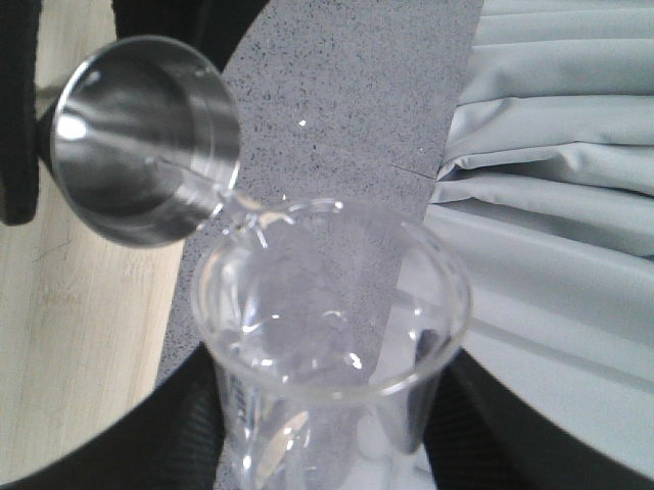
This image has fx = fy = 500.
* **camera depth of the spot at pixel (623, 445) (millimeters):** 464
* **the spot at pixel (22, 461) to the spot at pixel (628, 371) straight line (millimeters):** 484
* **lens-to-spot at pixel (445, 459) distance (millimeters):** 98
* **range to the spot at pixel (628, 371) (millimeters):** 470
